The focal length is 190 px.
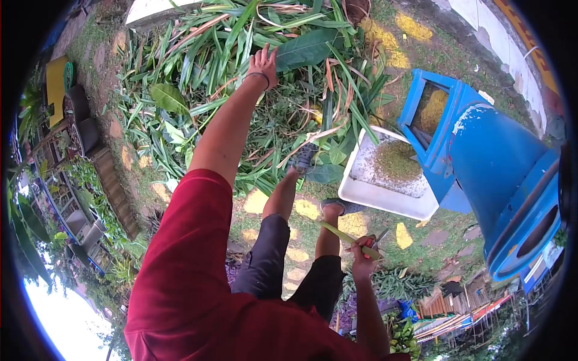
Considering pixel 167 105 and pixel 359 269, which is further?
pixel 167 105

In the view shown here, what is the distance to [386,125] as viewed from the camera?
0.791 metres

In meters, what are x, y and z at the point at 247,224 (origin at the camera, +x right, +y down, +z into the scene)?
(-0.355, 0.314, 1.445)

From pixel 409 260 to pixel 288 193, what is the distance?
147.2cm

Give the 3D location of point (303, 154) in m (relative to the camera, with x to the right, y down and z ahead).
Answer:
(0.059, -0.155, 0.920)

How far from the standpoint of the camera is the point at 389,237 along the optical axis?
4.203ft

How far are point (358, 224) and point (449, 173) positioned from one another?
35.21 inches

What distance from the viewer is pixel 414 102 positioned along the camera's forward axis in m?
0.603

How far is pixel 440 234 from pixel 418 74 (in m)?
1.278

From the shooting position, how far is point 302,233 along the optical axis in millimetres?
1416

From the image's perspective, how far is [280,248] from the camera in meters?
0.578

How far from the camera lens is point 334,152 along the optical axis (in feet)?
3.012

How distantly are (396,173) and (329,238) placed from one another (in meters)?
0.522

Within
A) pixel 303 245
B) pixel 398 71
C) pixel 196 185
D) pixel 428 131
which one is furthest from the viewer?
pixel 303 245

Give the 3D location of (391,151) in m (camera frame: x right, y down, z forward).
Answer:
(0.511, -0.176, 0.837)

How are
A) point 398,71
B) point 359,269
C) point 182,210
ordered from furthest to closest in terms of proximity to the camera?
point 398,71, point 359,269, point 182,210

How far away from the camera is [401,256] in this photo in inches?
54.83

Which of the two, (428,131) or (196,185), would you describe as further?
(428,131)

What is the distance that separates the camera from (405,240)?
1269 mm

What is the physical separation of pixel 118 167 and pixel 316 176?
207.5 cm

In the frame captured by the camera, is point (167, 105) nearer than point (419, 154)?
No

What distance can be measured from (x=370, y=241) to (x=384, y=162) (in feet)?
2.013

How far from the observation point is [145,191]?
1.422m
